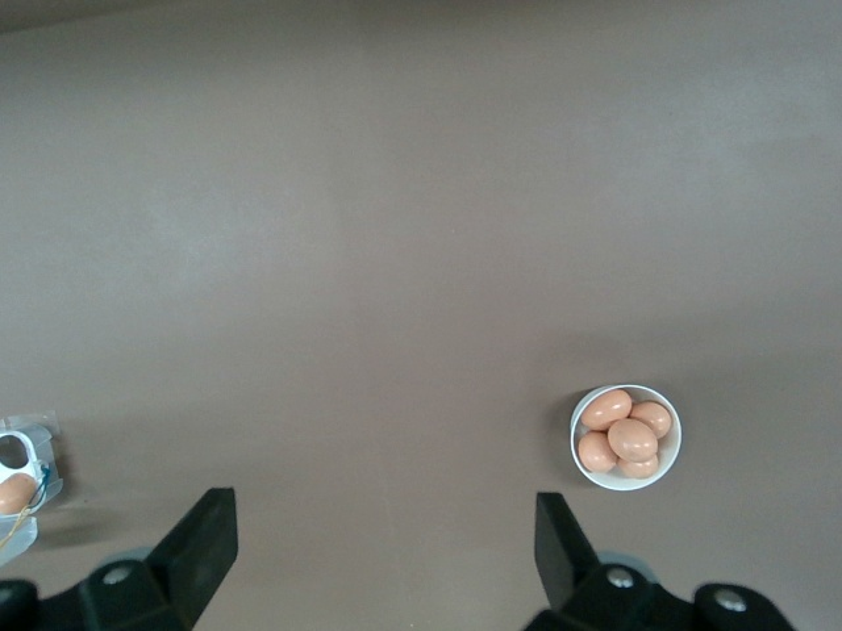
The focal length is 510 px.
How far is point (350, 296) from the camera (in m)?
0.58
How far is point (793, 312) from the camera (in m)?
0.56
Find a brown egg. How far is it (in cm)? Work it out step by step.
Position in the image: (612, 406)
Endpoints: (583, 423), (629, 396)
Size in pixels = sqrt((629 - 583)^2 + (423 - 396)^2) = 53 px
Actual size: about 5.8 cm
Distance = focal length * actual size / size in pixels = 510 * 5.8 / 53 = 55.8 cm
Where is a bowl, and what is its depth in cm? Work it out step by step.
Position in the image: (612, 480)
Endpoints: (571, 437), (680, 437)
Size in pixels = 680 - 571 = 109 px
Actual size: about 11.4 cm
Distance = focal length * actual size / size in pixels = 510 * 11.4 / 109 = 53.3 cm
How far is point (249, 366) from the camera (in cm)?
59.0
